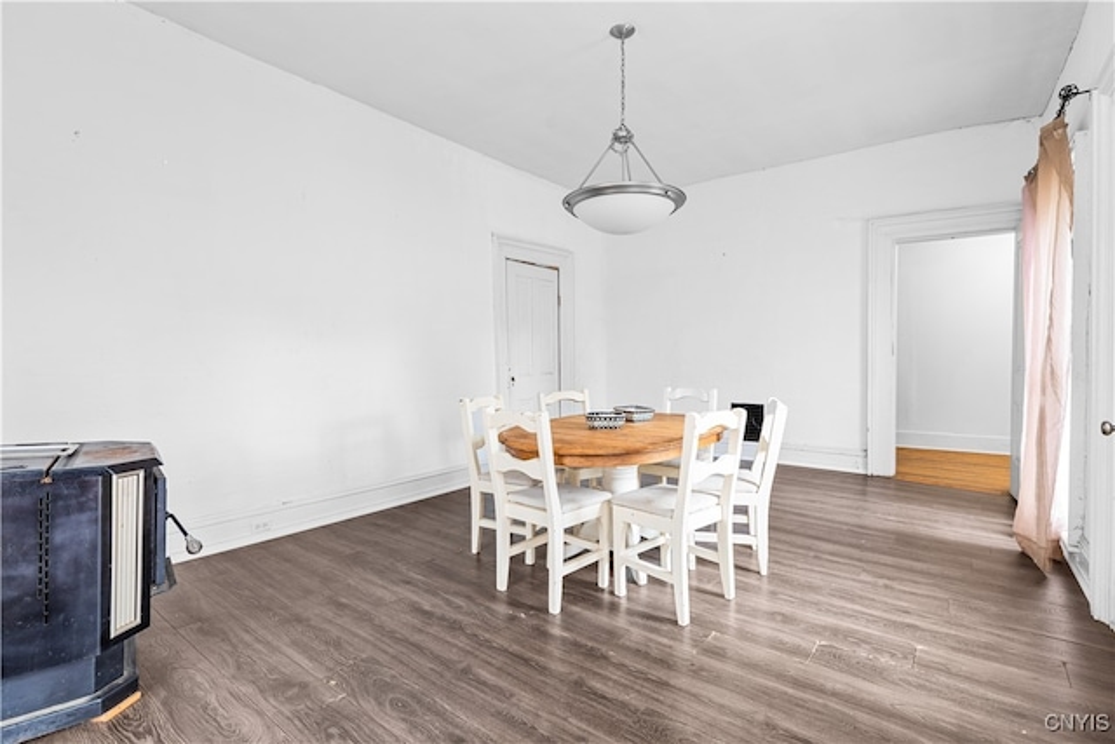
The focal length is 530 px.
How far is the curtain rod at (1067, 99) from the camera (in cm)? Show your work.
Endpoints: (1055, 119), (1091, 88)
True size ≈ 23.8 cm
Size in the image = √((1091 − 1055)² + (119 − 88)²) = 48 px
Distance from the camera = focal length × true size ÷ size in the image = 530 × 23.8 ÷ 48 = 262.8 cm
